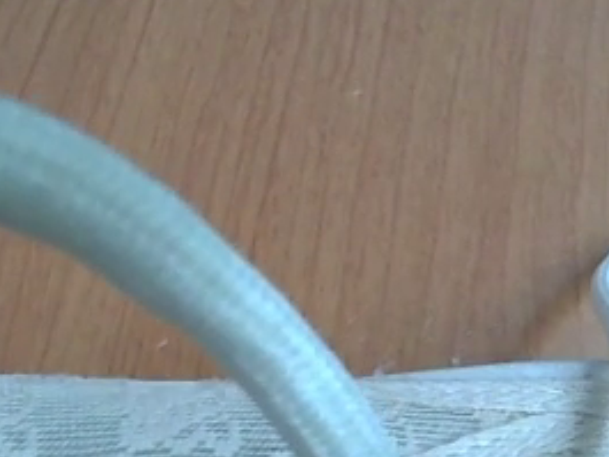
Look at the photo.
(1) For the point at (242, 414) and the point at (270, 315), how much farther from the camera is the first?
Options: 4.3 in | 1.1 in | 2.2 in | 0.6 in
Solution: 2.2 in
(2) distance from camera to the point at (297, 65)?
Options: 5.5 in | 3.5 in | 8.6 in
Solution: 8.6 in
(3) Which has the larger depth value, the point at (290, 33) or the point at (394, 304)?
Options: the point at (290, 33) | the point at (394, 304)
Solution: the point at (290, 33)
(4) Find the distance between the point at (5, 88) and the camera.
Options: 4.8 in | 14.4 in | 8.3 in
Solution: 8.3 in
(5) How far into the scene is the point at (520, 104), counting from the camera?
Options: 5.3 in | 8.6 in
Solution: 8.6 in
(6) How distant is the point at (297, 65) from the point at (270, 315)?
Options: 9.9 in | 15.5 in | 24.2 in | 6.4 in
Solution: 6.4 in
